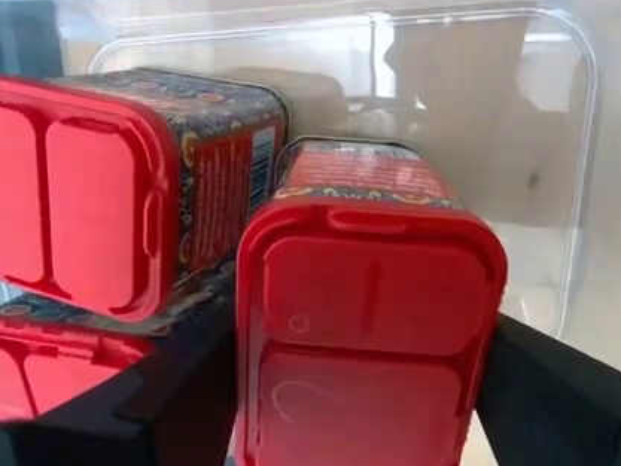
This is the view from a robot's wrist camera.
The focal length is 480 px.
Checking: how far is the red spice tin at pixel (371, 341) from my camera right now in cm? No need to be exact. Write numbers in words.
eight centimetres
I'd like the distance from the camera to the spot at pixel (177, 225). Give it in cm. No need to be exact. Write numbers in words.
ten centimetres
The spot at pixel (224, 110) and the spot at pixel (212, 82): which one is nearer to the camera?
the spot at pixel (224, 110)
